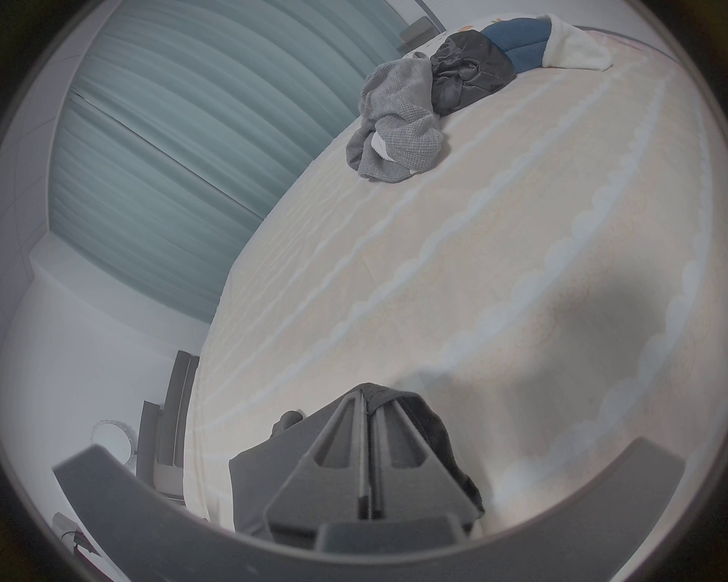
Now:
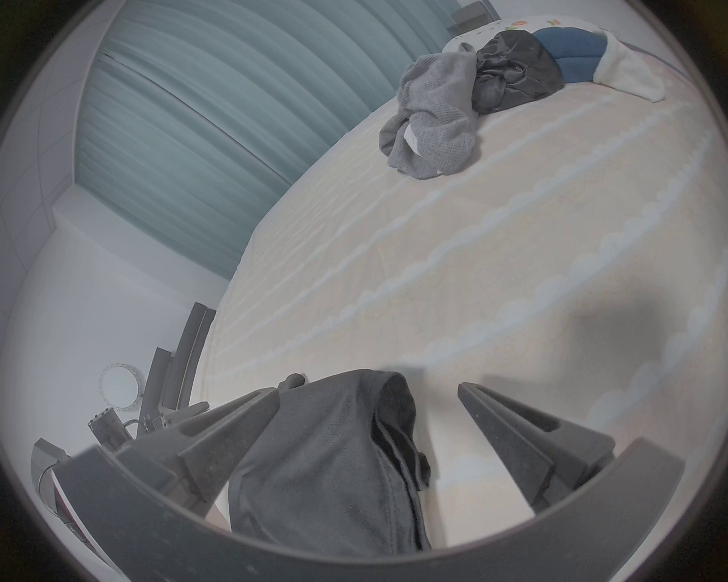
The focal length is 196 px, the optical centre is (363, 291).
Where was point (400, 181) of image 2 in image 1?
[374, 189]
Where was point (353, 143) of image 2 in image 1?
[319, 168]
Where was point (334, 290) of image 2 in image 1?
[321, 310]
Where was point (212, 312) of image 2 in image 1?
[196, 358]
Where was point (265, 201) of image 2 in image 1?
[239, 238]
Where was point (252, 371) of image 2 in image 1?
[242, 414]
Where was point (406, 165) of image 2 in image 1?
[378, 171]
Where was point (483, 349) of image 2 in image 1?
[508, 334]
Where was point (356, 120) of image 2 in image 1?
[320, 147]
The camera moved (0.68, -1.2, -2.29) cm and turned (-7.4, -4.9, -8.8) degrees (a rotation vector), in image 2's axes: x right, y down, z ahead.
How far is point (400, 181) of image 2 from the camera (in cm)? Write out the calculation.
Same point in image 1: (374, 189)
Lens distortion: too large to triangulate
Estimated depth ≈ 25.8 cm
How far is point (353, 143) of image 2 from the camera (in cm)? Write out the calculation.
Same point in image 1: (319, 168)
Lens distortion: too large to triangulate
Estimated depth ≈ 60.4 cm
